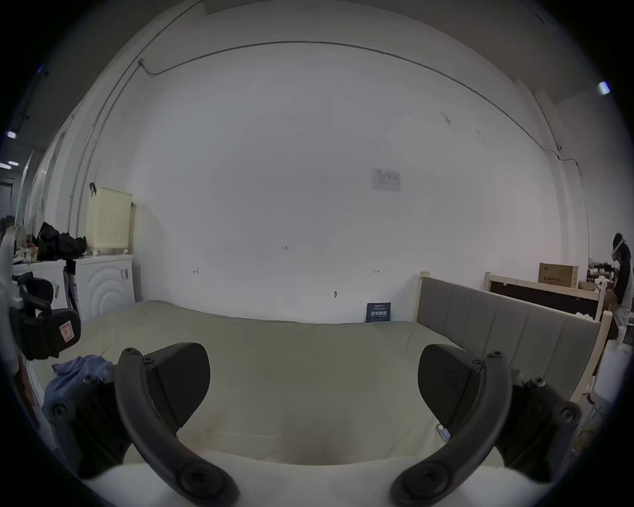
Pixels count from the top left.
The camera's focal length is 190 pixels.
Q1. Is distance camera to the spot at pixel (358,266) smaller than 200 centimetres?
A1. yes

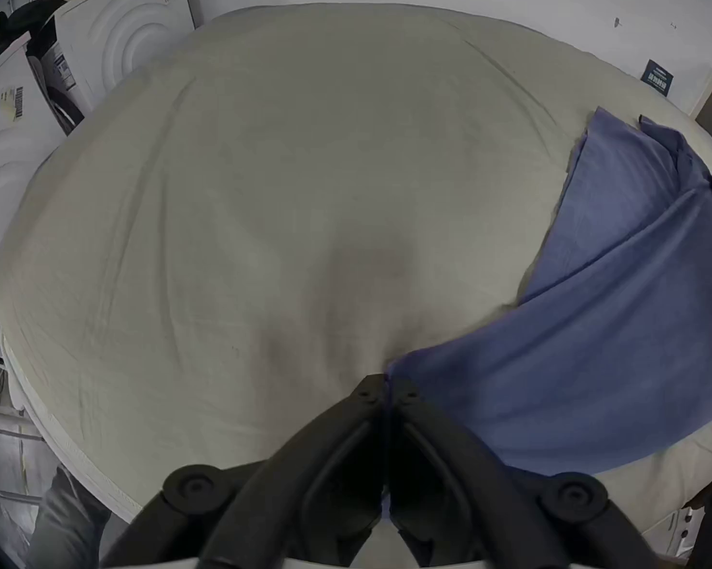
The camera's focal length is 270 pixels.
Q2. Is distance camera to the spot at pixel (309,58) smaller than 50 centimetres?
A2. yes

